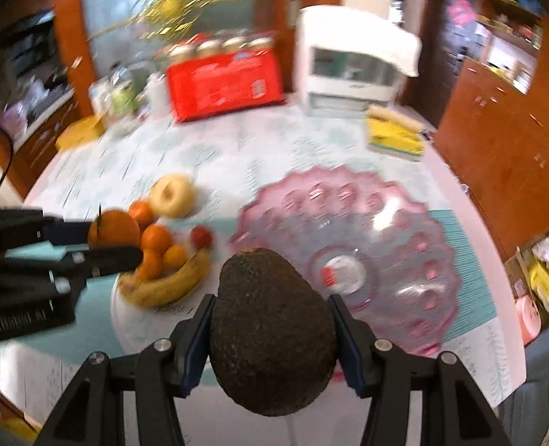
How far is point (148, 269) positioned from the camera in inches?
10.20

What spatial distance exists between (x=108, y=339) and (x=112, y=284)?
0.082 meters

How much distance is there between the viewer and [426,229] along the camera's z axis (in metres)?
0.278

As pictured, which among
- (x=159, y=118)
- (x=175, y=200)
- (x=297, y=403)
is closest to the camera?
(x=297, y=403)

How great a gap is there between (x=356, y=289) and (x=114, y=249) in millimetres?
268

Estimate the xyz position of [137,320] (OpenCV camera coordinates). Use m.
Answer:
(-0.175, 0.122, 0.247)

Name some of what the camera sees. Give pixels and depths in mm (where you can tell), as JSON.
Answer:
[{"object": "scalloped pink glass dish", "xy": [364, 257]}, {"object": "dark pebbled avocado", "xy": [271, 333], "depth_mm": 74}]

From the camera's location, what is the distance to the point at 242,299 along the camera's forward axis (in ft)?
0.283

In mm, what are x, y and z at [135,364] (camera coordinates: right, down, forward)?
(-49, 49, 61)

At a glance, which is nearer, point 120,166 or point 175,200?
point 175,200

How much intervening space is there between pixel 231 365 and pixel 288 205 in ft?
0.827

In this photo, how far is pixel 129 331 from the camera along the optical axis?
0.236 m

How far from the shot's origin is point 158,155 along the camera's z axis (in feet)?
1.492

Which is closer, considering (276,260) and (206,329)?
(206,329)

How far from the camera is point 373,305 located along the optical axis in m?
0.265

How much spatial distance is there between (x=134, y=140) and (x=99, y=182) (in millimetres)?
156

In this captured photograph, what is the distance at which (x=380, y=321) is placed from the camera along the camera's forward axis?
0.242m

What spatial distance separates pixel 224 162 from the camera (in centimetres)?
43.6
